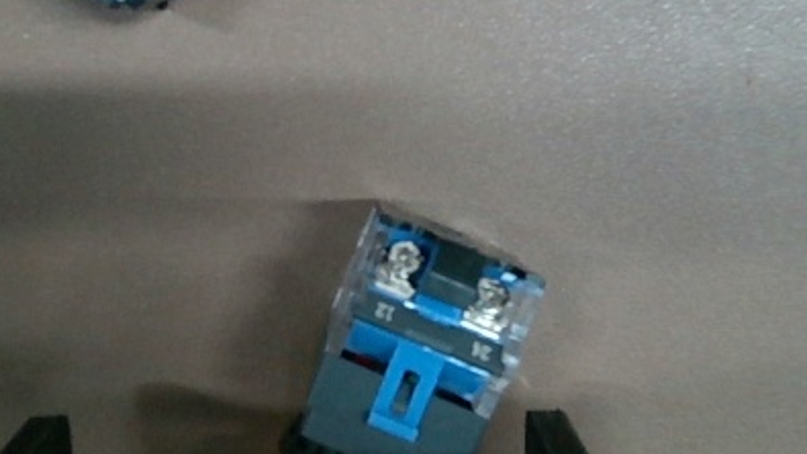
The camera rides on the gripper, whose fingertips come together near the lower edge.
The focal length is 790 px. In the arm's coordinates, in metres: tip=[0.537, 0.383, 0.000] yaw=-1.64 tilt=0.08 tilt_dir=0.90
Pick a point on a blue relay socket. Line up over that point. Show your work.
Blue relay socket: pixel (436, 309)
Where the gripper would land: (300, 432)
Gap right in the picture ~ 0.027 m
Gap up in the picture ~ 0.035 m
Picture right, in the arm's axes = (cos(yaw), sin(yaw)) = (cos(-1.64), sin(-1.64)) = (-0.069, -0.998)
Picture up, in the arm's axes = (-sin(yaw), cos(yaw)) = (0.998, -0.069)
Move = gap right * picture right + gap up * picture up = 0.027 * (-0.069, -0.998) + 0.035 * (0.998, -0.069) = (0.033, -0.029) m
Target = tip + move = (0.537, 0.383) + (0.033, -0.029) = (0.570, 0.354) m
Distance to move = sqrt(0.033**2 + (-0.029)**2) = 0.044 m
Lined up before moving (within 0.02 m)? 0.044 >= 0.02, so no
